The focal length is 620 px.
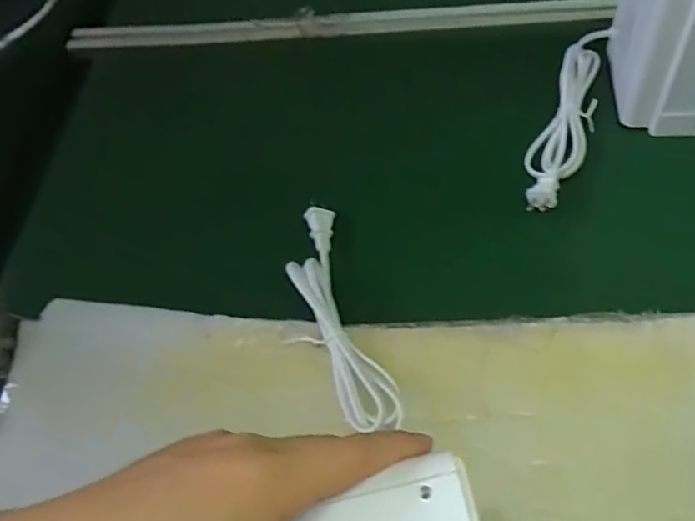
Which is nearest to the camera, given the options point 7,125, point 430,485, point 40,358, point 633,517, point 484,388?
point 430,485

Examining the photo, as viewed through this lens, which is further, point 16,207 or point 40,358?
point 16,207

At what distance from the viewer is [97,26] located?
869mm

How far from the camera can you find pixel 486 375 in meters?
0.480

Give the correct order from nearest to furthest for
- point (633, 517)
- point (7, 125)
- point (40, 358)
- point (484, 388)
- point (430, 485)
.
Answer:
point (430, 485)
point (633, 517)
point (484, 388)
point (40, 358)
point (7, 125)

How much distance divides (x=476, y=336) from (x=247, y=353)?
7.67 inches

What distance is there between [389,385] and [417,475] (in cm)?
20.5

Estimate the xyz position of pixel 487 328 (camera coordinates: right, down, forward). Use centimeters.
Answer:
(11.8, 5.7, 50.9)

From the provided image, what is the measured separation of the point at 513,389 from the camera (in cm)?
47.1

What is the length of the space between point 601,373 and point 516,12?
61.5 centimetres

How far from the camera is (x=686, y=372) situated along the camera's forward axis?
451 millimetres

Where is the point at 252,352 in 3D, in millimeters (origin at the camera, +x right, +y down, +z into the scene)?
(-79, 78, 539)

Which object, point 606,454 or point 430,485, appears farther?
point 606,454

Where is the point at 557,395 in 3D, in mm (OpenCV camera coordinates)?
(163, 105, 465)

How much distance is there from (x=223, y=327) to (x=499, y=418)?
0.245m

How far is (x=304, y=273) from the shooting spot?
54.3cm

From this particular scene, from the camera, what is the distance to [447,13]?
86.6cm

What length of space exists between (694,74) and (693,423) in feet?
1.066

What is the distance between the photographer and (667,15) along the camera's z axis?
1.669 feet

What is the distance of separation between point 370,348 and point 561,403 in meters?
0.155

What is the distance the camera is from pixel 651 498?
16.37 inches

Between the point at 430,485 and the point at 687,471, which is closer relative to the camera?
the point at 430,485

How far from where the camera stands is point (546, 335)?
1.612 ft
